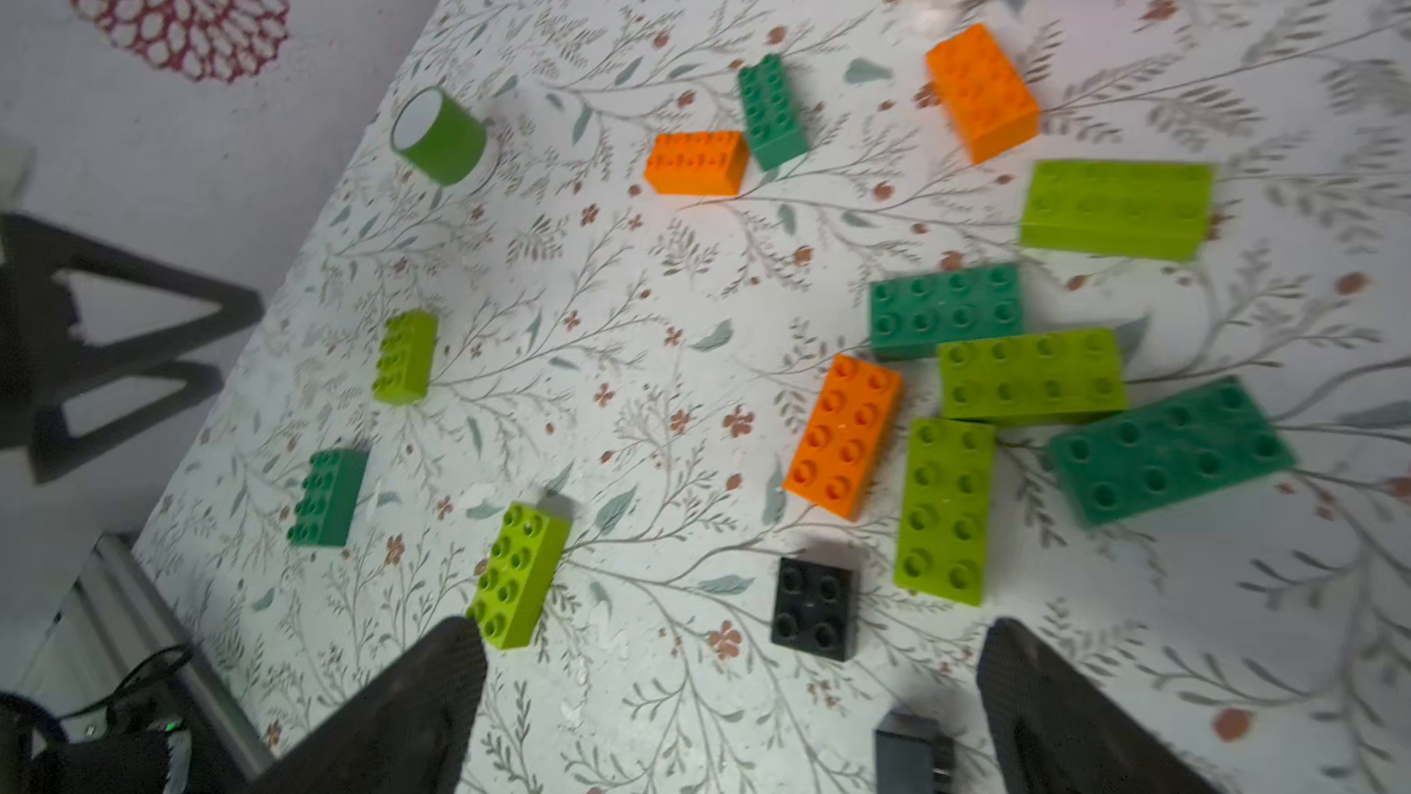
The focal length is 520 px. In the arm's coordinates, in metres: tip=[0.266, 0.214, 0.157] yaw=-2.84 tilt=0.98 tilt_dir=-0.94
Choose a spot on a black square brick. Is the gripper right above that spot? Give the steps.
Black square brick: at (813, 588)
Where the gripper would land: (888, 633)
Error right in the picture ≈ -0.025 m
Error up in the picture ≈ 0.015 m
Picture right, in the arm's axes = (cos(yaw), sin(yaw)) = (cos(-2.84), sin(-2.84)) = (-0.955, -0.297)
Picture up, in the arm's axes = (-sin(yaw), cos(yaw)) = (0.297, -0.955)
Move = error right · picture right + error up · picture up = -0.025 · (-0.955, -0.297) + 0.015 · (0.297, -0.955) = (0.028, -0.007) m
New position = tip + move = (0.266, 0.214) + (0.028, -0.007) = (0.294, 0.207) m
Length of the move = √(0.028² + (-0.007)²) = 0.029 m
Lined up (within 0.02 m)? 0.029 ≥ 0.02, so no
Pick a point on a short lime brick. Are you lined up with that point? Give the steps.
Short lime brick: at (1030, 378)
Where the gripper would land: (888, 633)
Error right in the picture ≈ 0.070 m
Error up in the picture ≈ 0.086 m
Picture right, in the arm's axes = (cos(yaw), sin(yaw)) = (cos(-2.84), sin(-2.84)) = (-0.955, -0.297)
Picture up, in the arm's axes = (-sin(yaw), cos(yaw)) = (0.297, -0.955)
Move = error right · picture right + error up · picture up = 0.070 · (-0.955, -0.297) + 0.086 · (0.297, -0.955) = (-0.041, -0.103) m
New position = tip + move = (0.266, 0.214) + (-0.041, -0.103) = (0.225, 0.111) m
Length of the move = √((-0.041)² + (-0.103)²) = 0.111 m
Lined up (within 0.02 m)? 0.111 ≥ 0.02, so no
